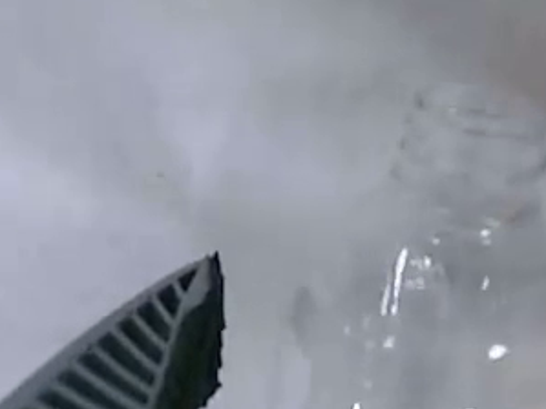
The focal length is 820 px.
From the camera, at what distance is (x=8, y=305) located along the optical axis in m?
0.153

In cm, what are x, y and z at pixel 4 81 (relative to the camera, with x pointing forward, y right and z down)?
(13.1, -4.3, -2.0)

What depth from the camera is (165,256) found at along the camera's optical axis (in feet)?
0.484

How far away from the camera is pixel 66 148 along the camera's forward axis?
5.38 inches

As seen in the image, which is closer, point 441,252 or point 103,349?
point 103,349

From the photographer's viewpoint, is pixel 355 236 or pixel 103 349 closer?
pixel 103 349

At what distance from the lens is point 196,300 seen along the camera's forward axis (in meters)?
0.115

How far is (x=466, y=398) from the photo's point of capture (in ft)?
0.486

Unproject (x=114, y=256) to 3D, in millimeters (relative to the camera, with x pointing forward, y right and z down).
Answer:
(148, -28, 9)

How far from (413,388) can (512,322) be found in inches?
0.82

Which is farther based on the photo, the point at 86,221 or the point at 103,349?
the point at 86,221

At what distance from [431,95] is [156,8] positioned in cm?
4.6

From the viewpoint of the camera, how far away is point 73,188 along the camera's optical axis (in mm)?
141

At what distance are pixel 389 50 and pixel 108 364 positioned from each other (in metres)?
0.063

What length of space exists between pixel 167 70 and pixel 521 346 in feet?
0.247

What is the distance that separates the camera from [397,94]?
13.1 centimetres

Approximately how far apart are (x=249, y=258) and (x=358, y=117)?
3.3cm

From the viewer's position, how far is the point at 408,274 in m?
0.138

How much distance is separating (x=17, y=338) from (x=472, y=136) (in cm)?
9.1

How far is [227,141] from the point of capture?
13.6 centimetres

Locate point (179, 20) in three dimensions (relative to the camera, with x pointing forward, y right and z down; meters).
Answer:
(0.125, -0.014, -0.028)
